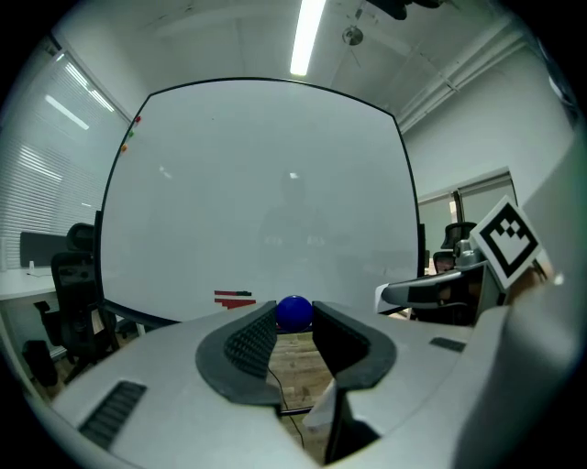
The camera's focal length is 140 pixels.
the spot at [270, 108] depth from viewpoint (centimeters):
36.2
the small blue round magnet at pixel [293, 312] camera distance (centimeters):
10.1
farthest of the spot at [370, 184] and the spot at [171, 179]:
spot at [370, 184]
